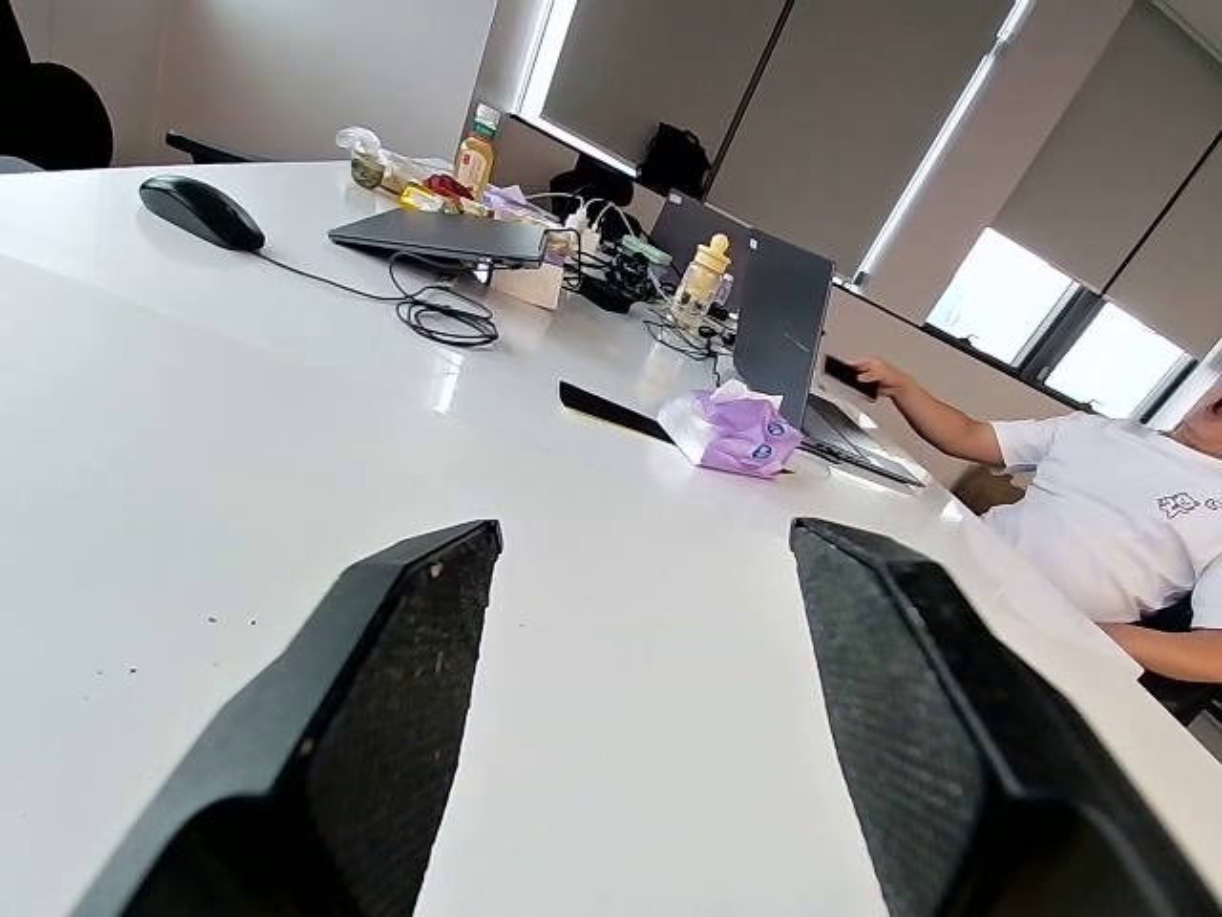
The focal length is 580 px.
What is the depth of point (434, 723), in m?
0.076
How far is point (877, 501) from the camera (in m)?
0.753
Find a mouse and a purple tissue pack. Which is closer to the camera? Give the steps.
Mouse: at (201, 213), depth ≈ 50.8 cm
Purple tissue pack: at (737, 430), depth ≈ 58.0 cm
Depths: 50.8 < 58.0
Answer: mouse
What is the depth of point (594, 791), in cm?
22.8
